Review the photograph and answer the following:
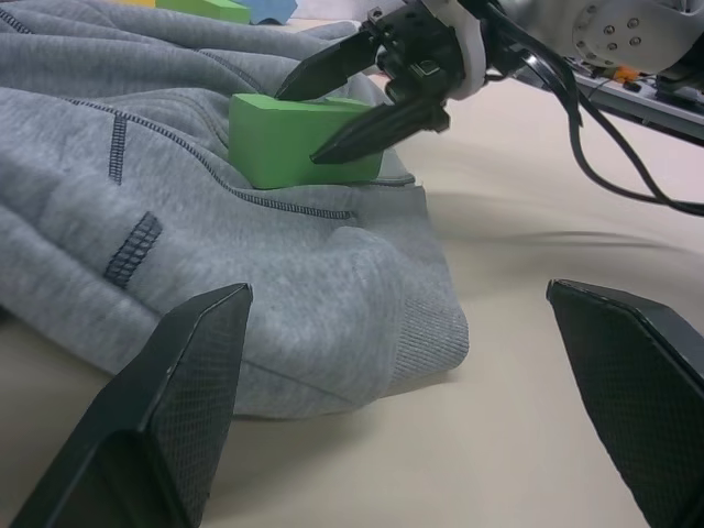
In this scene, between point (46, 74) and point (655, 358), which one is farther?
point (46, 74)

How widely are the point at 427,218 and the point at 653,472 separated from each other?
7.16 inches

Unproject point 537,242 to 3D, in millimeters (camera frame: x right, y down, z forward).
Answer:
(124, -15, 288)

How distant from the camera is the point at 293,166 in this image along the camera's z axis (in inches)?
8.45

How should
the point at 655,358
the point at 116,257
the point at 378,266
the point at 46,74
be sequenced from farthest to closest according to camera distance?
the point at 46,74, the point at 378,266, the point at 116,257, the point at 655,358

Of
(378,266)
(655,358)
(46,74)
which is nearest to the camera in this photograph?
(655,358)

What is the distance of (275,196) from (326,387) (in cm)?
10.9

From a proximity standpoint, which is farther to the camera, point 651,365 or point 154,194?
point 154,194

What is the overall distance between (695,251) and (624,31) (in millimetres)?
191

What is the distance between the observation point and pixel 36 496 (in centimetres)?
5.0

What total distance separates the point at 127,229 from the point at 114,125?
76 mm

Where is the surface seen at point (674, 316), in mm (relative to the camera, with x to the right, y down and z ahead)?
(54, 8, 72)

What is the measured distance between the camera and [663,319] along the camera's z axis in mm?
70

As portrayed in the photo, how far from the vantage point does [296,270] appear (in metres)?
0.14

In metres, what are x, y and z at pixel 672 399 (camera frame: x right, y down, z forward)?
(0.047, 0.020, 0.062)

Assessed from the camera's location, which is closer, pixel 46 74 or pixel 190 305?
pixel 190 305

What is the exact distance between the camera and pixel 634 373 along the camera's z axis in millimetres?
70

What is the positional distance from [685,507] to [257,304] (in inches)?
3.59

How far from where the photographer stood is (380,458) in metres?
0.14

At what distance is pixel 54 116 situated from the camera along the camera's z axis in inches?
5.44

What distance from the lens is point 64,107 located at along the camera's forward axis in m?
0.14

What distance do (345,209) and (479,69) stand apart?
10.1cm

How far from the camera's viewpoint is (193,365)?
0.224ft
